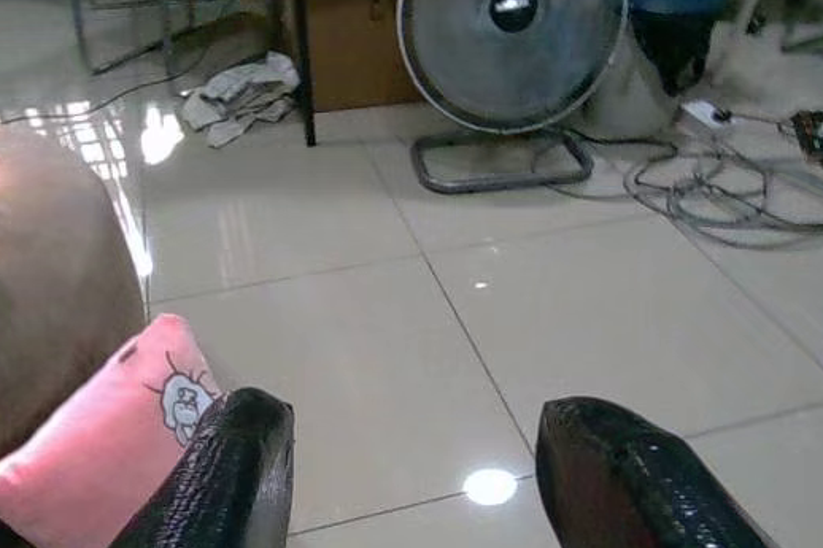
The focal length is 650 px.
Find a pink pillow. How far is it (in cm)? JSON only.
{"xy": [72, 486], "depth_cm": 55.6}
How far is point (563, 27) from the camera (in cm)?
129.3
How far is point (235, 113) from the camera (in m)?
1.613
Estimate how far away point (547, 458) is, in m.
0.101
